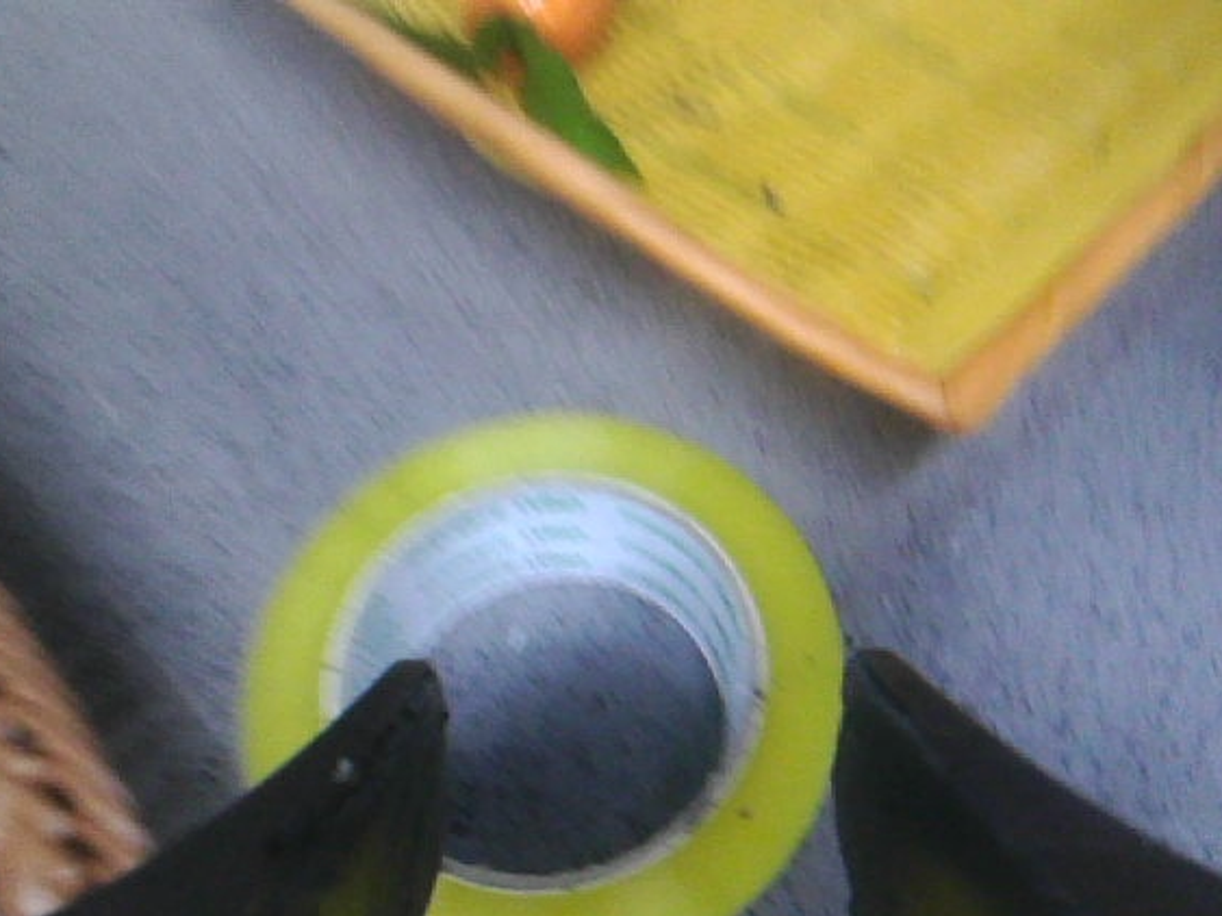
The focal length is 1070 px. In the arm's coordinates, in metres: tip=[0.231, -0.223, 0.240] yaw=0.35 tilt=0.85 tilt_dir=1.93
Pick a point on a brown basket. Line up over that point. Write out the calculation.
Brown basket: pixel (40, 825)
Spot straight below the gripper: (615, 901)
Gap right in the image ~ -0.090 m
Gap up in the image ~ 0.004 m
Image right, in the arm's axes = (cos(yaw), sin(yaw)) = (cos(0.35), sin(0.35)) = (0.939, 0.343)
Image up, in the arm's axes = (-sin(yaw), cos(yaw)) = (-0.343, 0.939)
Move = gap right * image right + gap up * image up = -0.090 * (0.939, 0.343) + 0.004 * (-0.343, 0.939) = (-0.086, -0.027) m
Goal = tip + move = (0.231, -0.223) + (-0.086, -0.027) = (0.145, -0.250) m
Length of the move = sqrt((-0.086)**2 + (-0.027)**2) = 0.090 m
Lined up to begin with (within 0.02 m)? 0.090 >= 0.02, so no
